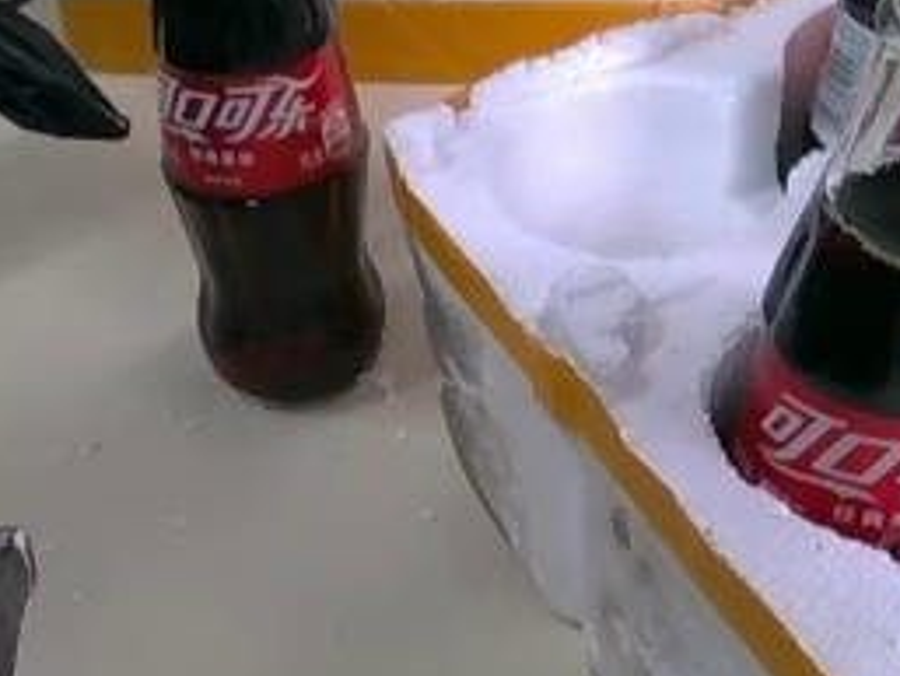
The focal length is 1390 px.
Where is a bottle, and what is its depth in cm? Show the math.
Location: (250, 71)
Edges: (159, 73), (340, 54)
Span in pixels = √((340 − 159)² + (73 − 54)²) = 182 px
Actual span ≈ 4.4 cm
Distance = focal length × actual span ÷ span in pixels = 1390 × 4.4 ÷ 182 = 33.6 cm
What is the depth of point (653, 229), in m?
0.318
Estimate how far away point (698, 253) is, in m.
0.283
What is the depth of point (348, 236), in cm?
36.9
